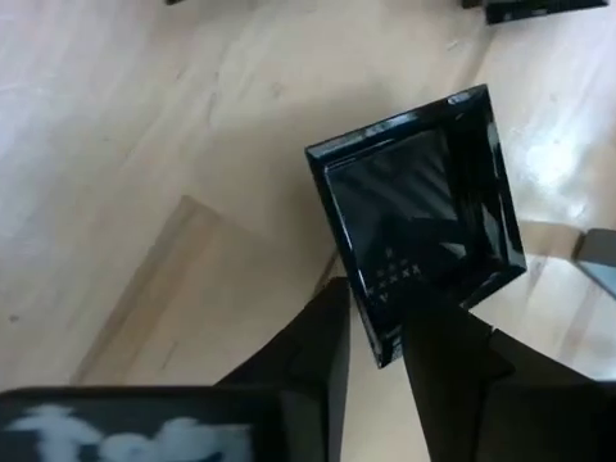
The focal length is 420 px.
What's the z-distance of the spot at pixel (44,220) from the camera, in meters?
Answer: 0.092 meters
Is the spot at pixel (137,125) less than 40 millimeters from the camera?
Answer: Nope
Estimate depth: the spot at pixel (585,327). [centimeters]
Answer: 17.6 centimeters
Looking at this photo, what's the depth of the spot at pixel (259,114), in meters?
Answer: 0.108 meters
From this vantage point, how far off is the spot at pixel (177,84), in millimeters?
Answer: 100 millimeters
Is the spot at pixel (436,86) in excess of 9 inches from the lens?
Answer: Nope
